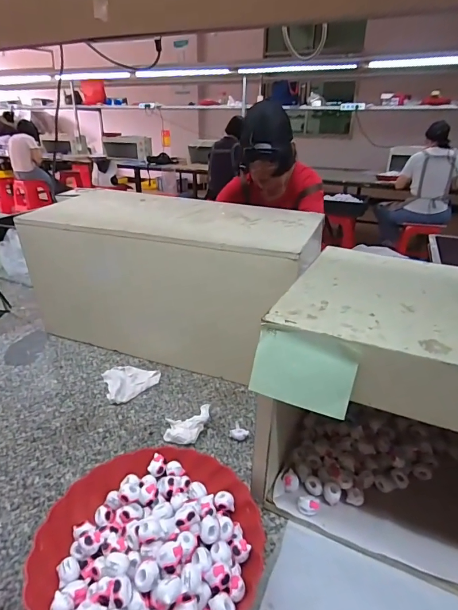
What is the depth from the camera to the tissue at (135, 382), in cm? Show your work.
Edges: (107, 388), (160, 375)
Real size across the line of sight ≈ 10.8 cm
Size in the image = sqrt((160 - 107)^2 + (388 - 375)^2) = 55 px
Focal length ≈ 370 px
Distance = focal length * real size / size in the image = 370 * 10.8 / 55 = 72.7 cm
